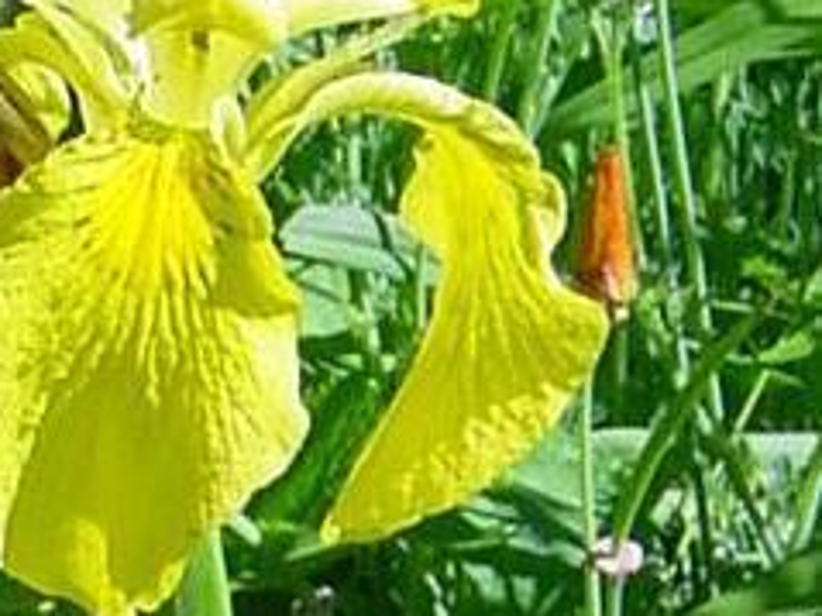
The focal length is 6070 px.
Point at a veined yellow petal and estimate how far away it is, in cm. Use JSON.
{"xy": [115, 369], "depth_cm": 59.7}
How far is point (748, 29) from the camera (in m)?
1.028
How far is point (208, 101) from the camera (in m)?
0.640
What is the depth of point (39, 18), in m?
0.641
